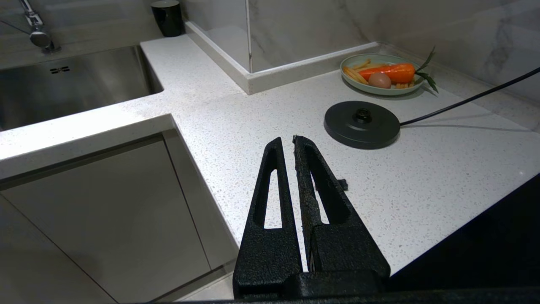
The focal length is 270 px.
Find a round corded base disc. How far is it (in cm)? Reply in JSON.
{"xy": [360, 123], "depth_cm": 50.0}
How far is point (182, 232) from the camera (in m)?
0.847
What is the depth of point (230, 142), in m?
0.494
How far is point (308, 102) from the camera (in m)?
0.593
